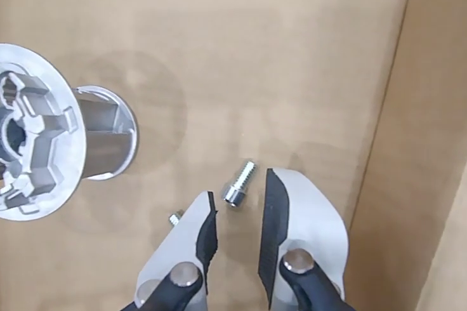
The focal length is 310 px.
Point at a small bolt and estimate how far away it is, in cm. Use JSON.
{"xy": [235, 190], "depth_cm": 14.1}
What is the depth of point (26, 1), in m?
0.140
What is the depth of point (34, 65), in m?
0.092
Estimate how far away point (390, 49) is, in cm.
12.7
